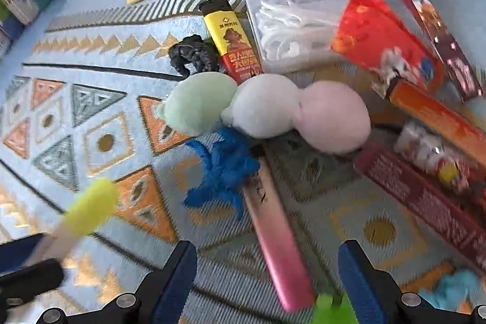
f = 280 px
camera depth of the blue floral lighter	Not visible
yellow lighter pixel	<233, 42>
